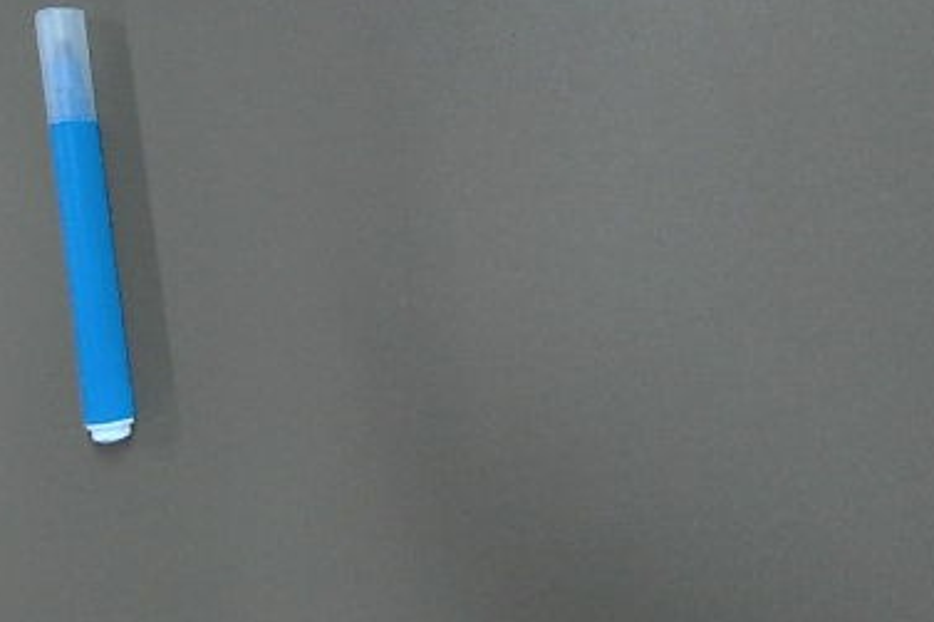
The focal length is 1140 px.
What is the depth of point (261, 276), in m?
0.350
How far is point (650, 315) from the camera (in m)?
0.331
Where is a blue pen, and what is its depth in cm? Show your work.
Position in the image: (58, 28)
Edge pixels: (59, 9), (113, 442)
Size in pixels = sqrt((113 - 59)^2 + (442 - 9)^2) = 436 px
Actual size ≈ 13.4 cm
Depth = focal length * actual size / size in pixels = 1140 * 13.4 / 436 = 35.0 cm
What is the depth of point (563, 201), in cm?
33.6
